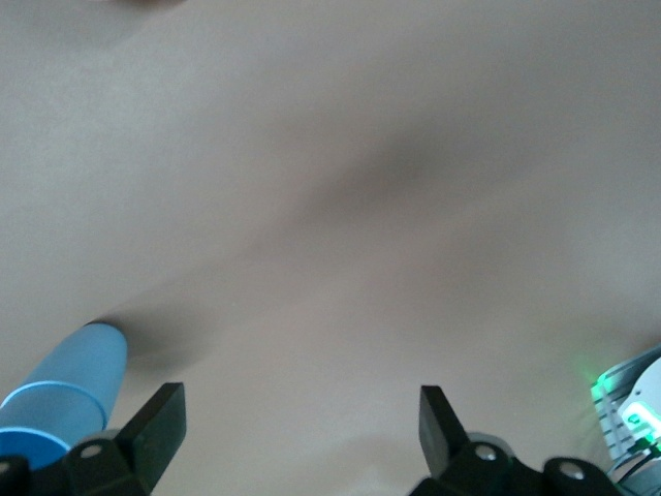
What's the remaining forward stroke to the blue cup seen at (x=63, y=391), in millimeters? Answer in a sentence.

For the fingertips to be even with the blue cup seen at (x=63, y=391), the arm must advance 146 millimeters.

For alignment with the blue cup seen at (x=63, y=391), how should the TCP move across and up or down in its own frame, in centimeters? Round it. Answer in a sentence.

The alignment correction needed for the blue cup seen at (x=63, y=391) in the gripper's own frame is 20 centimeters to the left and 7 centimeters down.

